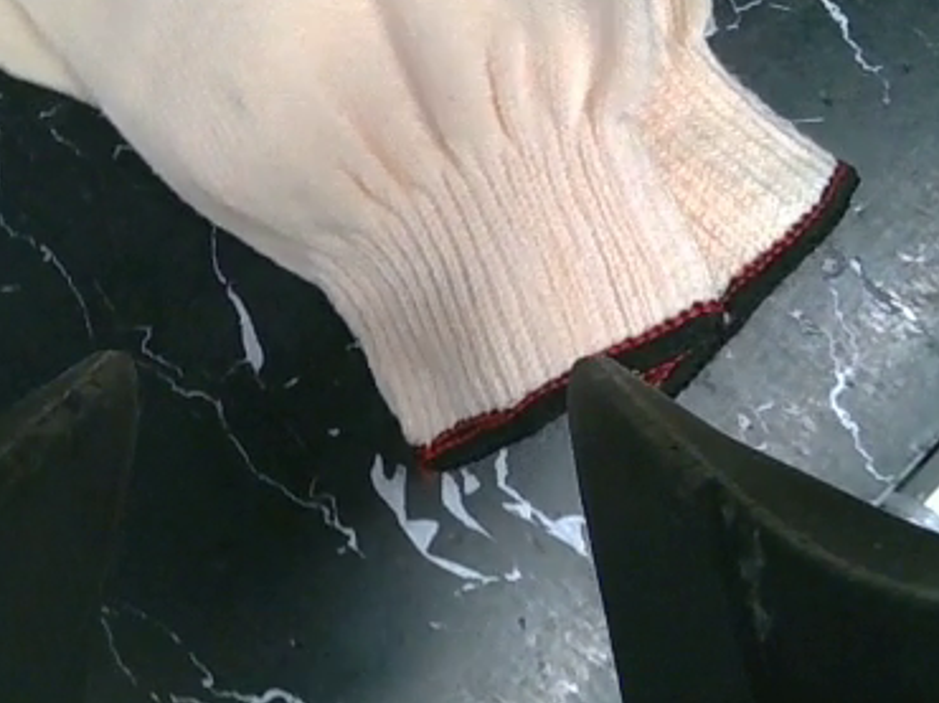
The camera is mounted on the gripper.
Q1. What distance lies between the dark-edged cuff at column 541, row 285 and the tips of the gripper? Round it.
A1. approx 6cm

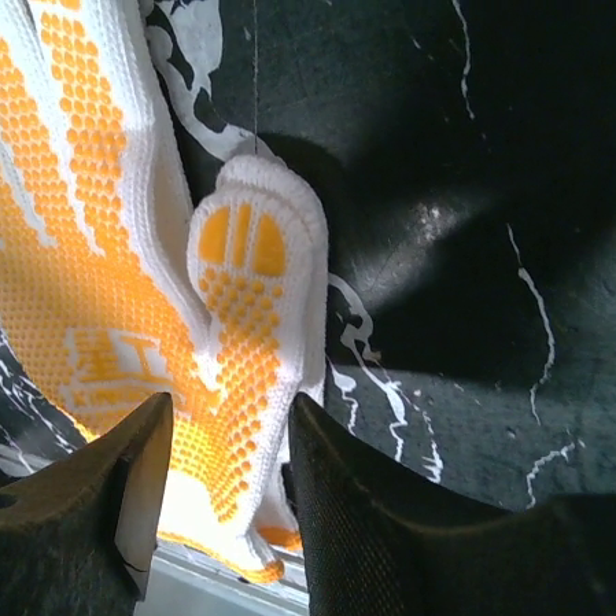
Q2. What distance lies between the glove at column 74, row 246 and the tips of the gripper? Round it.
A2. approx 7cm

